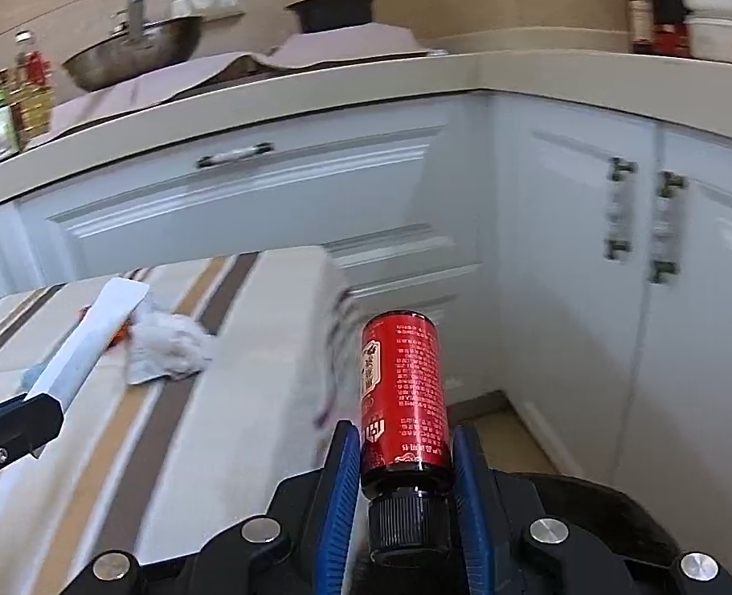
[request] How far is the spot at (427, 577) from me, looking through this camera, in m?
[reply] 0.415 m
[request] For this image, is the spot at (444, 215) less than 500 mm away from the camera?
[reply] Nope
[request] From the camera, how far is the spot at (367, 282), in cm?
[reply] 86.5 cm
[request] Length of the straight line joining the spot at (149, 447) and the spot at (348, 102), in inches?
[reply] 23.2 in
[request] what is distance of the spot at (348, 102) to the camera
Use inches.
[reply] 27.8 in
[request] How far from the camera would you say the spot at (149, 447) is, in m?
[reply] 0.268 m
